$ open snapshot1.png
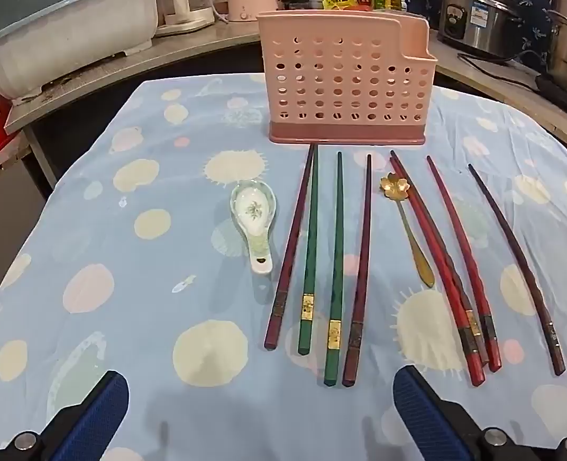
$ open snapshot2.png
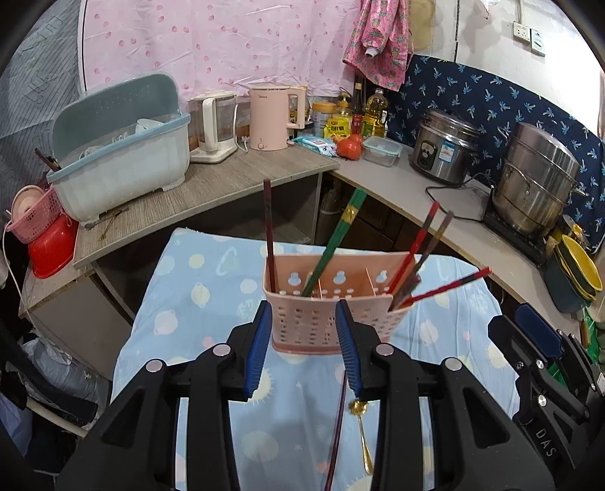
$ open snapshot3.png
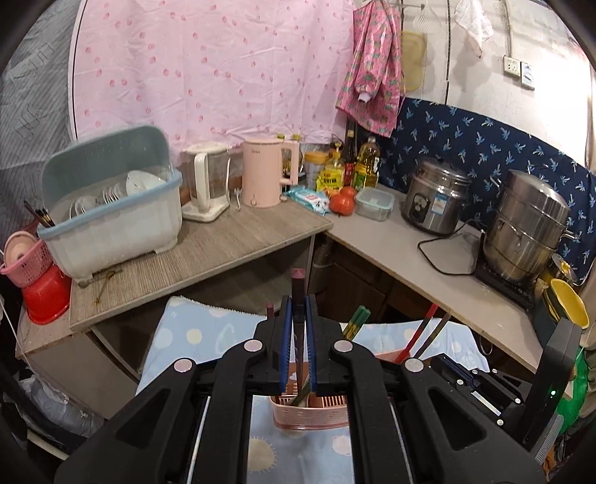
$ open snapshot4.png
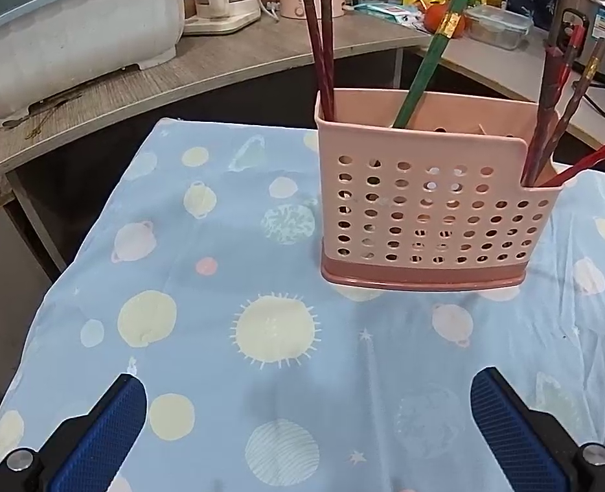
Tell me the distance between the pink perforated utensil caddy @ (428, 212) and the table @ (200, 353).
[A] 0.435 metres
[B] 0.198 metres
B
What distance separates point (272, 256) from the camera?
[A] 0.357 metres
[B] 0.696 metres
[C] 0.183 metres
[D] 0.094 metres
A
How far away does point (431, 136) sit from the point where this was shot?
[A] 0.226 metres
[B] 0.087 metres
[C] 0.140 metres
A
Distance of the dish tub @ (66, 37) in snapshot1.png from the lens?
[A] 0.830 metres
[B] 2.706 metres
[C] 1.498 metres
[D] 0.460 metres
D
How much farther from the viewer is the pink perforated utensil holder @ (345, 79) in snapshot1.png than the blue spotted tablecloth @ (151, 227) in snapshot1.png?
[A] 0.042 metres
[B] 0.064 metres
A
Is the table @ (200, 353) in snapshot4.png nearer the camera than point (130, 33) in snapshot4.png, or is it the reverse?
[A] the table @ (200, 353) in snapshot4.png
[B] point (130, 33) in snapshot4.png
A
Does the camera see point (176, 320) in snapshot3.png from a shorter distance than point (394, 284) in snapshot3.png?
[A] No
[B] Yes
B
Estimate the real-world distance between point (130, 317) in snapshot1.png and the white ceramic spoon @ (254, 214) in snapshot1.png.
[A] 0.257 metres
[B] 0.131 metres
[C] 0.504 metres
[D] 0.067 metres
B
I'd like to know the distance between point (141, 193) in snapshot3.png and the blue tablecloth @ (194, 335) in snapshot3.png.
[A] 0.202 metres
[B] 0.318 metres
B
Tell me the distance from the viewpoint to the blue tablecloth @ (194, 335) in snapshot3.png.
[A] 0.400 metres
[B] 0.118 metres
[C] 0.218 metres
A
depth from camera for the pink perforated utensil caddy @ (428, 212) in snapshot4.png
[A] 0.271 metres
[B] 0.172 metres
A
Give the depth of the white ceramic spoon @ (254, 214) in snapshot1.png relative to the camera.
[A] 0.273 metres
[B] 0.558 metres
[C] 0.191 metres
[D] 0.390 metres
A
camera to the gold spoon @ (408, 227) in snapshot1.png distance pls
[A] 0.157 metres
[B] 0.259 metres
B
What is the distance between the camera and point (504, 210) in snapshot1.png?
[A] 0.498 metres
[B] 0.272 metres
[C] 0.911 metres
B
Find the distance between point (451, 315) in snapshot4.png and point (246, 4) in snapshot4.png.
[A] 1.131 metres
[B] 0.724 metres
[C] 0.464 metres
B
